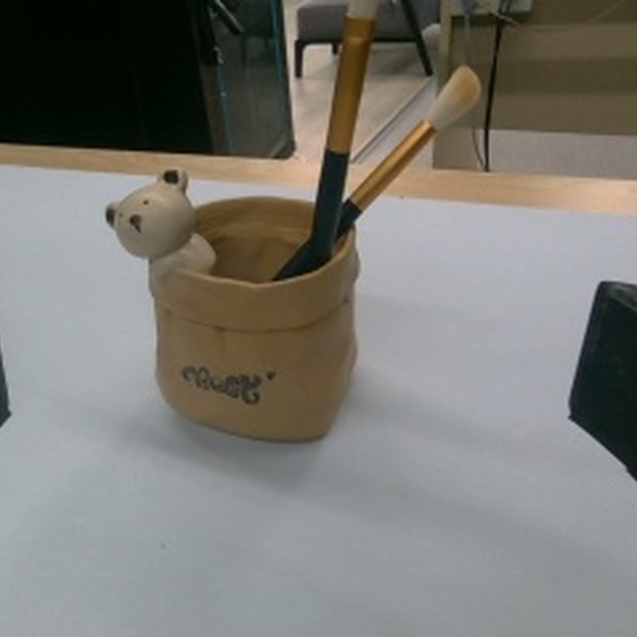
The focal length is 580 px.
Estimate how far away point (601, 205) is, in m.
0.393
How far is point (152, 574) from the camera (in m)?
0.191
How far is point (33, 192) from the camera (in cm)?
49.9
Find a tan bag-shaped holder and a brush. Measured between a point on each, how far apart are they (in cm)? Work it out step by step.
Tan bag-shaped holder: pixel (256, 338), depth ≈ 20.0 cm
Brush: pixel (457, 96), depth ≈ 18.5 cm
Difference across the image ≈ 10.2 cm
Depth difference = 20.0 − 18.5 = 1.5 cm
Distance = √(difference across the image² + depth difference²) = √(10.2² + 1.5²) = 10.3 cm
